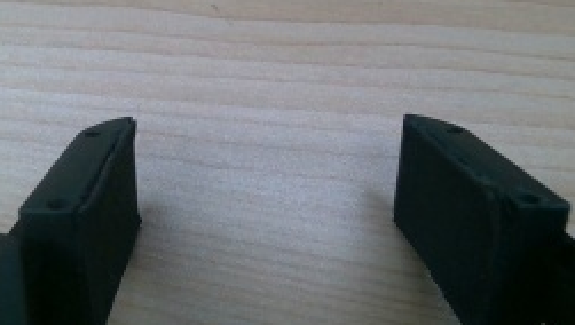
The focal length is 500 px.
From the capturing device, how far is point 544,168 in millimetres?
126

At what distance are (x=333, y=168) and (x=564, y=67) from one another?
7.2 centimetres

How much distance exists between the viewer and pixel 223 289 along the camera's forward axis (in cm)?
10.4

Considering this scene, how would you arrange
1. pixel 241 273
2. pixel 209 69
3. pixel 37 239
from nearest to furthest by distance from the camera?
pixel 37 239 < pixel 241 273 < pixel 209 69

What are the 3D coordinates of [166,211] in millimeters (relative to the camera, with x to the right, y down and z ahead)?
(-27, 11, 110)

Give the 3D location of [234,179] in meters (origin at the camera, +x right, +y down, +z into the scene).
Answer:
(-0.012, 0.004, 0.115)

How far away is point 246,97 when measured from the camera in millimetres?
125

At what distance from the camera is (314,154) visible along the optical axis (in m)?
0.120

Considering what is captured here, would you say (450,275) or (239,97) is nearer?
(450,275)

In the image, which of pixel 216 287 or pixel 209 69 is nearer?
pixel 216 287

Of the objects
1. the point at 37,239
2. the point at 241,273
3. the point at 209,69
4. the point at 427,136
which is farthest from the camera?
the point at 209,69

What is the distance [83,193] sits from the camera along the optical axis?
65 mm

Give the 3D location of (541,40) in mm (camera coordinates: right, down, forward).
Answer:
(70, -34, 144)

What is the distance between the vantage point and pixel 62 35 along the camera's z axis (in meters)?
0.127

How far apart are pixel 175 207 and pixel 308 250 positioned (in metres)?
0.031

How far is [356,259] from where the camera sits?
0.362 feet

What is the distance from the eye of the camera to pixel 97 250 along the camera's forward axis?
6.9cm

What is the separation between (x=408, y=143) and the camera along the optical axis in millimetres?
91

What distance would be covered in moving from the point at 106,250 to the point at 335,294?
52mm

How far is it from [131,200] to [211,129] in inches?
1.38

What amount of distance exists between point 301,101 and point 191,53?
3.2 cm

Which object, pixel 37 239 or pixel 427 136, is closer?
pixel 37 239

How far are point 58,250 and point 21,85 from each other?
0.075 meters
